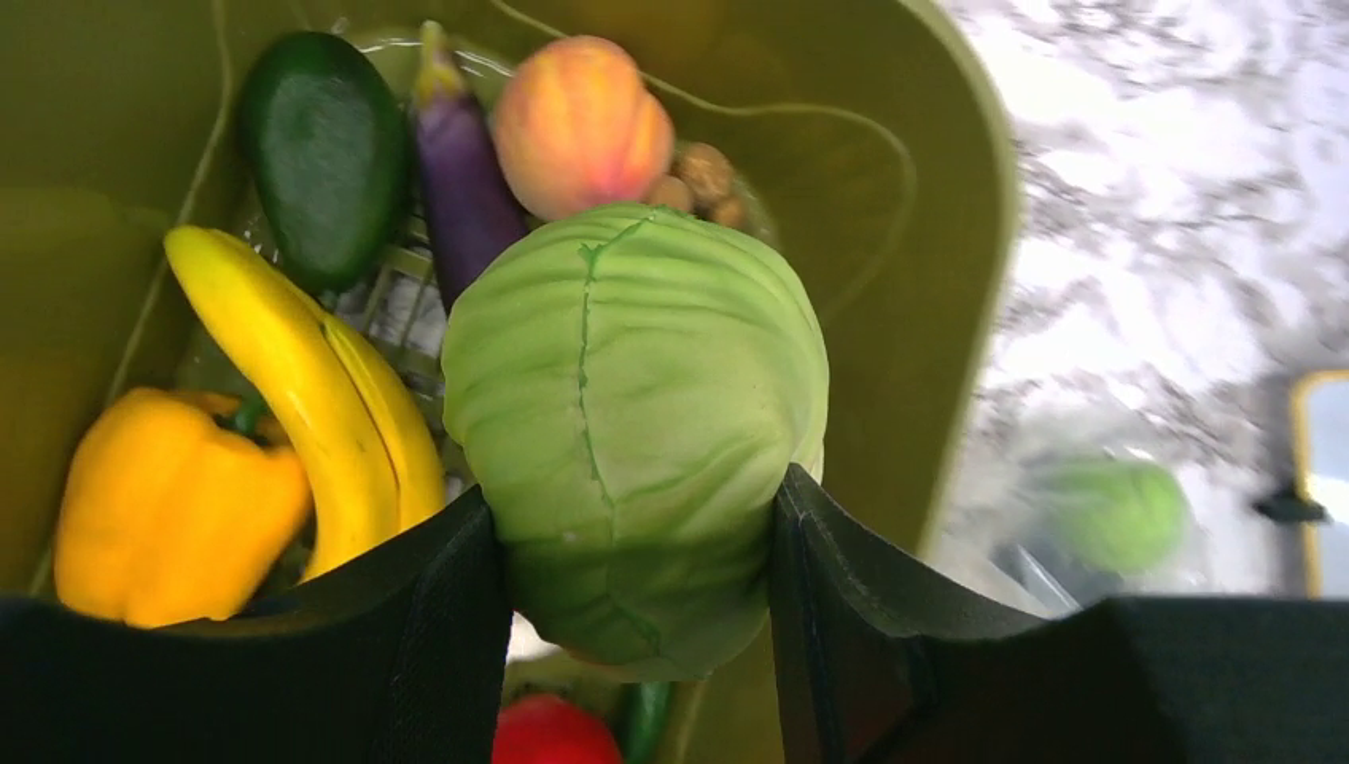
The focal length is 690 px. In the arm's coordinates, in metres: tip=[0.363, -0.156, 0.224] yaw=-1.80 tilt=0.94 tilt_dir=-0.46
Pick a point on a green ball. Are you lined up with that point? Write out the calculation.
Green ball: at (1122, 508)
Where the gripper would land if it went straight down: (647, 476)
Gap right in the image: about 0.312 m
Gap up in the image: about -0.040 m
Image right, in the arm's axes = (cos(yaw), sin(yaw)) = (cos(-1.80), sin(-1.80)) = (-0.227, -0.974)
Image up, in the arm's axes = (-sin(yaw), cos(yaw)) = (0.974, -0.227)
Move = gap right * image right + gap up * image up = 0.312 * (-0.227, -0.974) + (-0.040) * (0.974, -0.227) = (-0.110, -0.295) m
New position = tip + move = (0.363, -0.156) + (-0.110, -0.295) = (0.253, -0.451) m
Length of the move = sqrt((-0.110)^2 + (-0.295)^2) = 0.315 m
Lined up (within 0.02 m)? 0.315 >= 0.02, so no
